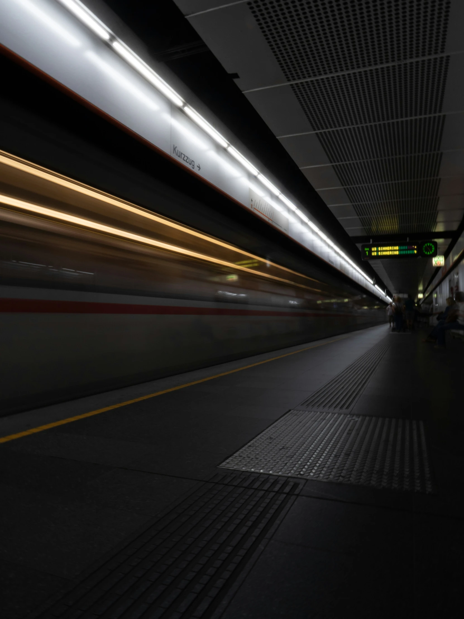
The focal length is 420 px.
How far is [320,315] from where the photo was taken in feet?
50.6

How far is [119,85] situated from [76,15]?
2.62ft

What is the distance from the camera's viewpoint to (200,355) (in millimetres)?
6895

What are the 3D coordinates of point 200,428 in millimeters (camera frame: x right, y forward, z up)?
(-257, 3441, -982)

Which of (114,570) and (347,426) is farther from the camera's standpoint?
(347,426)

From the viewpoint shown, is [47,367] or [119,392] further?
[119,392]

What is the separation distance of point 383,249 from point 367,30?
12005 millimetres

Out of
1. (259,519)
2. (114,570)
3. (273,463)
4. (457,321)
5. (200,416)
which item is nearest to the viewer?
(114,570)

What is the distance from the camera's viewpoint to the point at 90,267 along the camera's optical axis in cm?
457

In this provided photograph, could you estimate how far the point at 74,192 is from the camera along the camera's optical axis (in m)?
4.47

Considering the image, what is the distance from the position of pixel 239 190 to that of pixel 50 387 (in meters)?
5.66

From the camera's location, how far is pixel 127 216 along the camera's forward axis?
5262 mm

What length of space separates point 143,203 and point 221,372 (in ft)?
9.40

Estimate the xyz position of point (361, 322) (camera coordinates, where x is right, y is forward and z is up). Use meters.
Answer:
(8.08, 26.12, -0.83)

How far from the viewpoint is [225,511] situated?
2049 millimetres

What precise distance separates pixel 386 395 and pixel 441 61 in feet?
13.4

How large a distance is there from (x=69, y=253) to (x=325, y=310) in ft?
43.4

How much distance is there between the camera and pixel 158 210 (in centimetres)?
590

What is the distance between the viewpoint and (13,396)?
371 cm

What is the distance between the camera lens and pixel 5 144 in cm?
370

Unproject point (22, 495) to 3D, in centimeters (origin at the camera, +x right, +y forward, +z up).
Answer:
(-108, 216, -96)

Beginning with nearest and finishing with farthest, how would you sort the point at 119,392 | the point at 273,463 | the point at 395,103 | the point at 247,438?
the point at 273,463 → the point at 247,438 → the point at 119,392 → the point at 395,103

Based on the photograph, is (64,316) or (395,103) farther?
(395,103)
